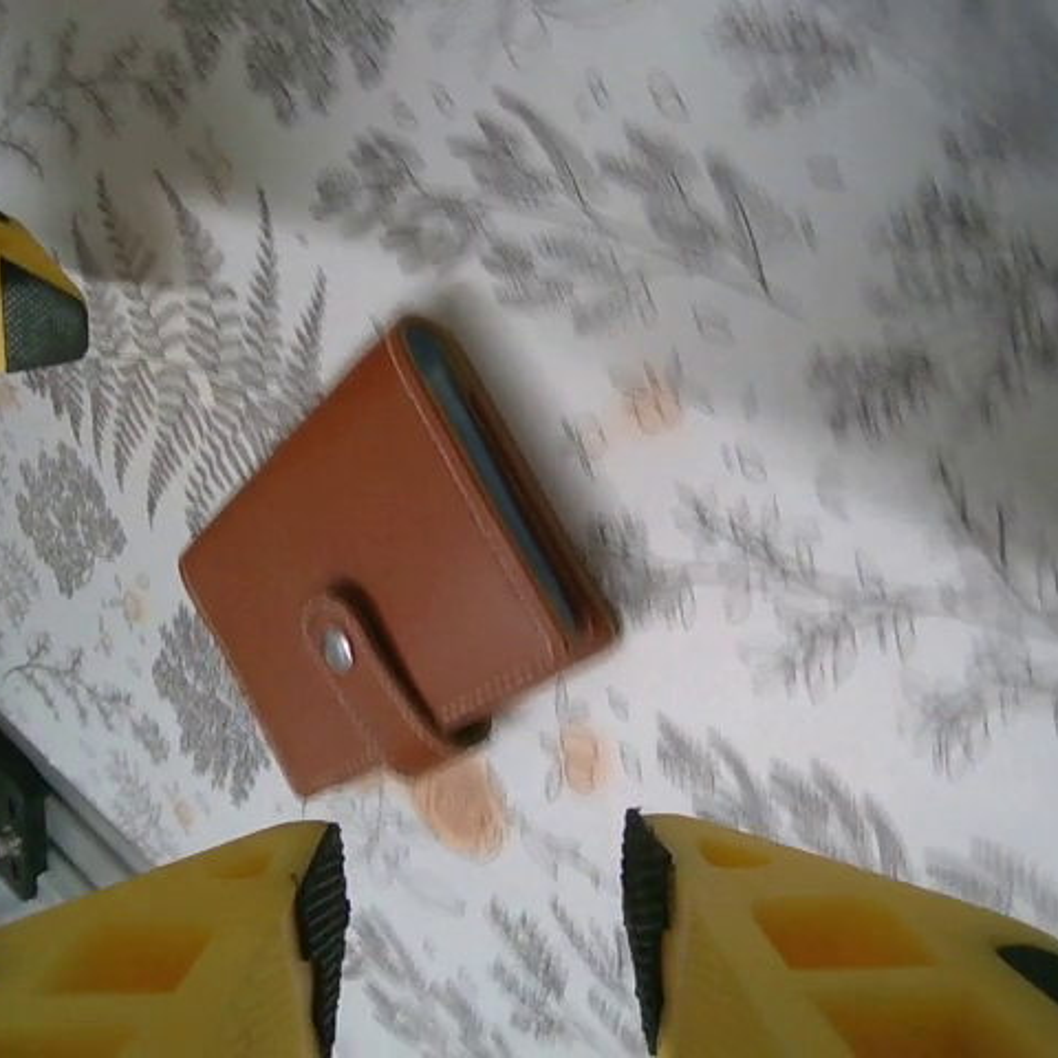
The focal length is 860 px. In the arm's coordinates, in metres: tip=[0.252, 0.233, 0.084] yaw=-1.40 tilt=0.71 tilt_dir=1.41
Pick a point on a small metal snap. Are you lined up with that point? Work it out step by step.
Small metal snap: pixel (338, 651)
Where the gripper would land if it went straight down: (750, 655)
Error right in the image: about -0.081 m
Error up in the image: about -0.010 m
Image right, in the arm's axes = (cos(yaw), sin(yaw)) = (cos(-1.40), sin(-1.40)) = (0.170, -0.985)
Image up, in the arm's axes = (-sin(yaw), cos(yaw)) = (0.985, 0.170)
Move = error right * image right + error up * image up = -0.081 * (0.170, -0.985) + (-0.010) * (0.985, 0.170) = (-0.024, 0.078) m
Goal = tip + move = (0.252, 0.233) + (-0.024, 0.078) = (0.228, 0.311) m
Distance to move = sqrt((-0.024)^2 + 0.078^2) = 0.082 m
Lined up (within 0.02 m)? 0.082 >= 0.02, so no
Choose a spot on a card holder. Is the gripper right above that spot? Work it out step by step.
Card holder: pixel (391, 583)
Where the gripper would land if it went straight down: (750, 655)
Error right in the image: about -0.068 m
Error up in the image: about 0.006 m
Image right, in the arm's axes = (cos(yaw), sin(yaw)) = (cos(-1.40), sin(-1.40)) = (0.170, -0.985)
Image up, in the arm's axes = (-sin(yaw), cos(yaw)) = (0.985, 0.170)
Move = error right * image right + error up * image up = -0.068 * (0.170, -0.985) + 0.006 * (0.985, 0.170) = (-0.006, 0.068) m
Goal = tip + move = (0.252, 0.233) + (-0.006, 0.068) = (0.246, 0.301) m
Distance to move = sqrt((-0.006)^2 + 0.068^2) = 0.068 m
Lined up (within 0.02 m)? 0.068 >= 0.02, so no
